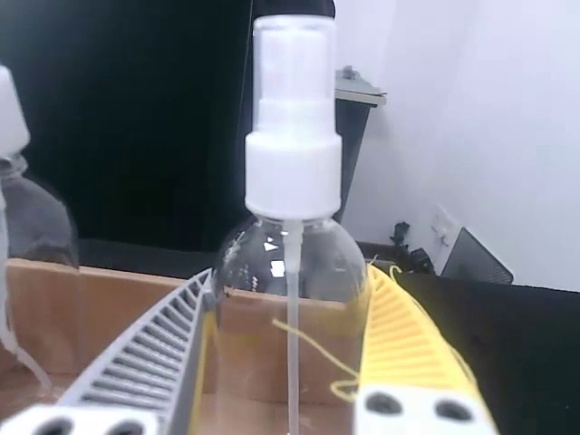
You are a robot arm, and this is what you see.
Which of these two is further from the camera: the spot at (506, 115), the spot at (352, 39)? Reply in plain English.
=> The spot at (352, 39) is the more distant one.
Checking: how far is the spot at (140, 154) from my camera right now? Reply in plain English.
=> Maybe 1.5 ft.
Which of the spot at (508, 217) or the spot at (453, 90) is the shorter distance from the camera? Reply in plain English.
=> I'd say the spot at (508, 217).
